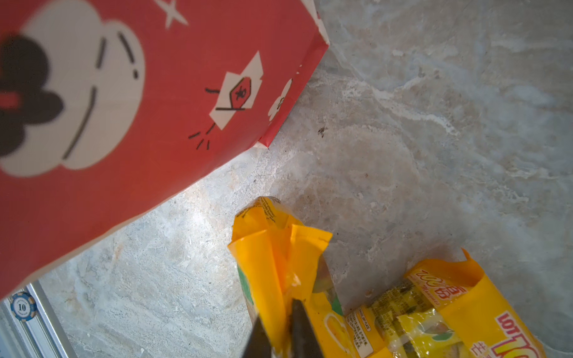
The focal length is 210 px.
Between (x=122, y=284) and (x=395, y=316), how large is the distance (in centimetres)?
32.0

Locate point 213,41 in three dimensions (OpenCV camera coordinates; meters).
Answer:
(-0.026, -0.045, 0.077)

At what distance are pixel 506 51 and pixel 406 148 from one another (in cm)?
11.9

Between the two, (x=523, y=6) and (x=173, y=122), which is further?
(x=523, y=6)

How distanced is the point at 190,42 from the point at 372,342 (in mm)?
228

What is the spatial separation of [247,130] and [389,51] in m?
0.17

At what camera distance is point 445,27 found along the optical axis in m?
0.22

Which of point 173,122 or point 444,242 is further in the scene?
point 444,242

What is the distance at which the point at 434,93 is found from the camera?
0.22 metres

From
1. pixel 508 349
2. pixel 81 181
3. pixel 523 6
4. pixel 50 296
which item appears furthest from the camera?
pixel 50 296

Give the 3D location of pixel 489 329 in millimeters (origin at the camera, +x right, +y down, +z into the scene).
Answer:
(154, 107, 158)

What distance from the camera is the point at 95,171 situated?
0.205ft

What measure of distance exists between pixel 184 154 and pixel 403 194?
0.22 m

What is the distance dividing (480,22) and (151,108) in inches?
11.63

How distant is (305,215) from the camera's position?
237 mm

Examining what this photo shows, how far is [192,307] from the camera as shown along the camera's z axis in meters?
0.25

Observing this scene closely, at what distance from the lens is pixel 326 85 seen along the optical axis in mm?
233

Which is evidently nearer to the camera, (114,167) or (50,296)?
(114,167)

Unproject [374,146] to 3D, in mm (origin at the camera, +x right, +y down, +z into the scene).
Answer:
(92, -31, 229)

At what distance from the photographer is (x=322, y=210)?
236mm

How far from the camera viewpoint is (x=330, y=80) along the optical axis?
0.23m

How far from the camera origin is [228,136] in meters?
0.13

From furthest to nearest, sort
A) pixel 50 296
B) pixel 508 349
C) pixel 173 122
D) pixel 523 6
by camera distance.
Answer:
pixel 50 296 → pixel 523 6 → pixel 508 349 → pixel 173 122
